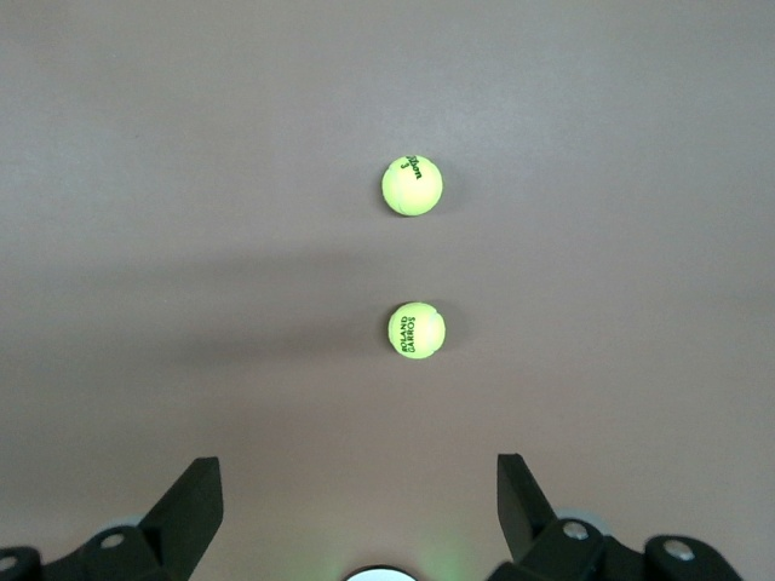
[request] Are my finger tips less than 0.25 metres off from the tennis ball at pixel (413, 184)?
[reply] no
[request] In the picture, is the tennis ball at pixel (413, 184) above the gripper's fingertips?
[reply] yes
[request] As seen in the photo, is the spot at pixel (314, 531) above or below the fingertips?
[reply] below
